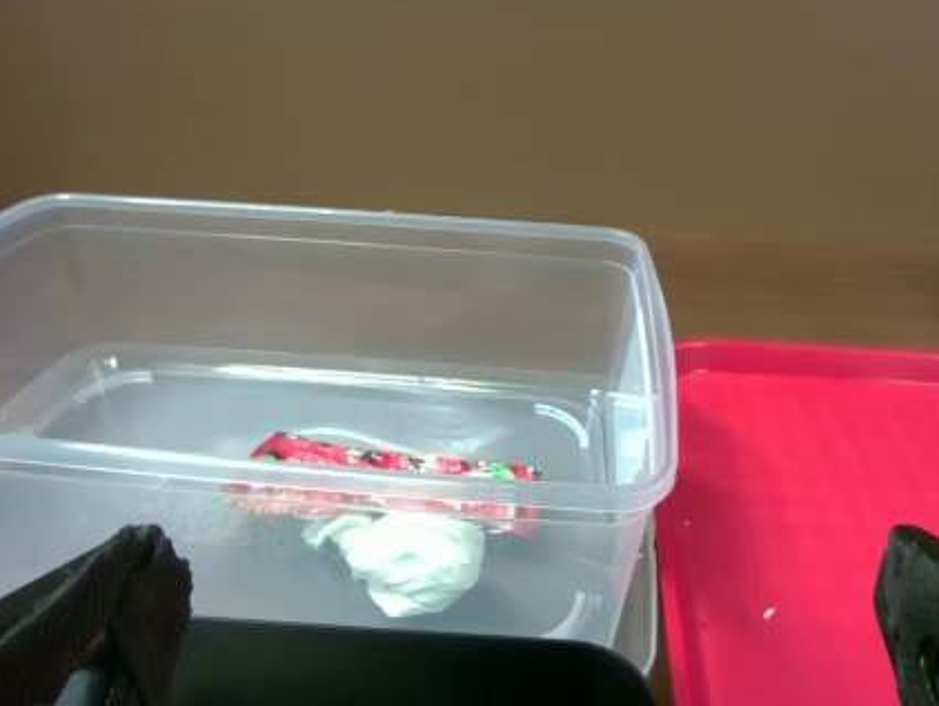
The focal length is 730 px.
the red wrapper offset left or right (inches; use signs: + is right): -2.7
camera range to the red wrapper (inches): 8.2
